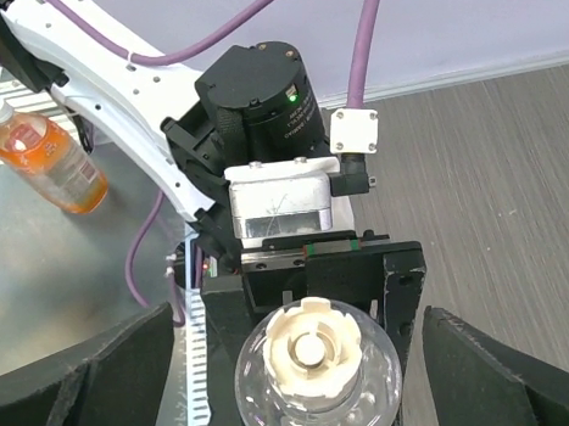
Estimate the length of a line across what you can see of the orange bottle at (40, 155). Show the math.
Real size ≈ 8.3 cm
Endpoints: (22, 176), (64, 130)
Size in the image = sqrt((64 - 22)^2 + (176 - 130)^2) = 62 px
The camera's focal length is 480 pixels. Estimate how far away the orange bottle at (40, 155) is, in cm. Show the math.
Distance from the camera = focal length * real size / size in the image = 480 * 8.3 / 62 = 64.3 cm
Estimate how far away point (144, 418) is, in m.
0.122
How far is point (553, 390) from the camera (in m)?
0.080
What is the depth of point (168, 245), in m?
0.704
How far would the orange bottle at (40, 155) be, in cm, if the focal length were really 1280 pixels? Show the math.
Distance from the camera = focal length * real size / size in the image = 1280 * 8.3 / 62 = 171.4 cm
